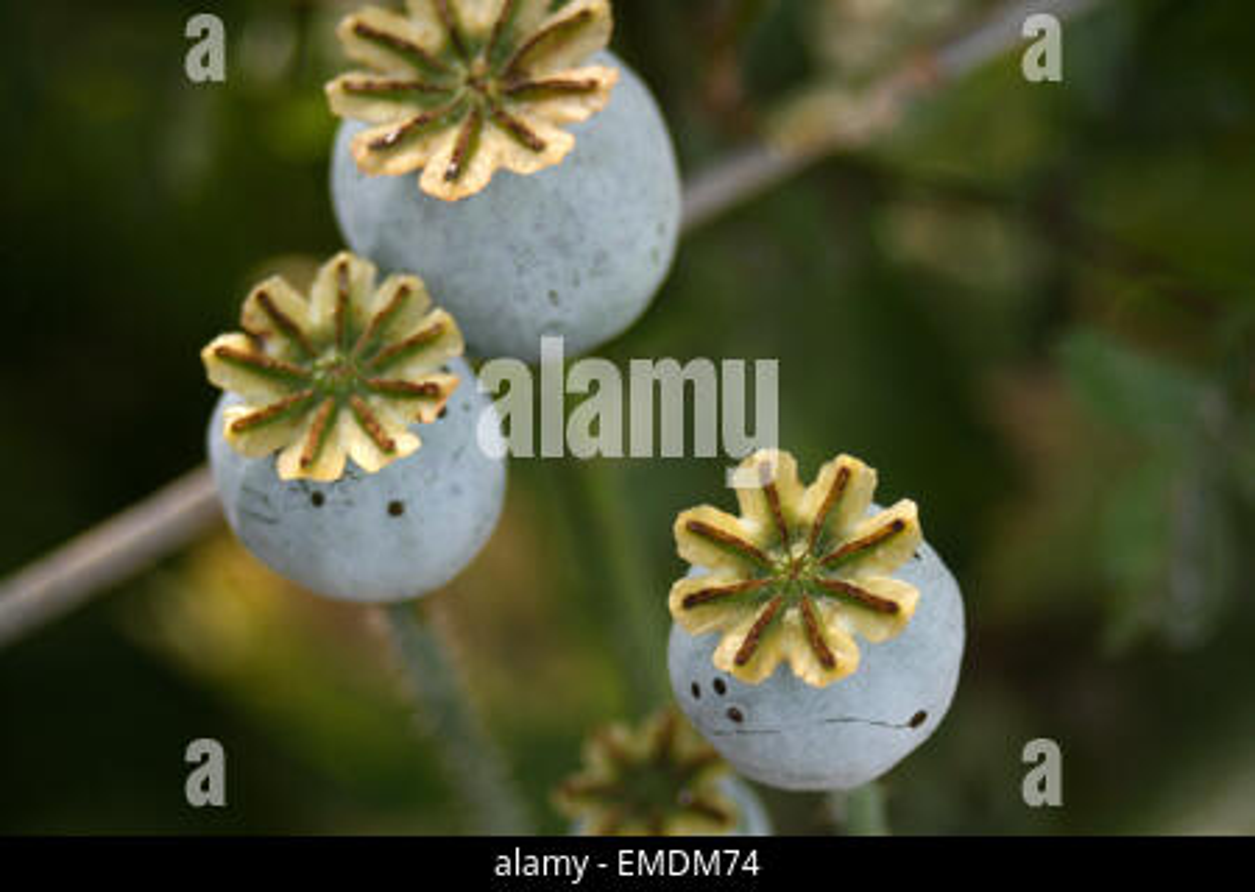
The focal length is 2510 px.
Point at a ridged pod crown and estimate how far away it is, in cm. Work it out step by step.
Location: (336, 369)
Edges: (227, 411), (455, 327)
Size in pixels = √((455 - 227)² + (411 - 327)²) = 243 px
Physical size ≈ 2.5 cm
Depth = focal length · physical size / size in pixels = 2510 · 2.5 / 243 = 25.8 cm
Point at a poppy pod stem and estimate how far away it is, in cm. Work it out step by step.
Location: (455, 723)
Edges: (397, 606), (508, 834)
Size in pixels = √((508 - 397)² + (834 - 606)²) = 254 px
Physical size ≈ 2.9 cm
Depth = focal length · physical size / size in pixels = 2510 · 2.9 / 254 = 28.7 cm
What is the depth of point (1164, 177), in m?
0.421
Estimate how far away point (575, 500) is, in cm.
34.2
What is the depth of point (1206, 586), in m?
0.350
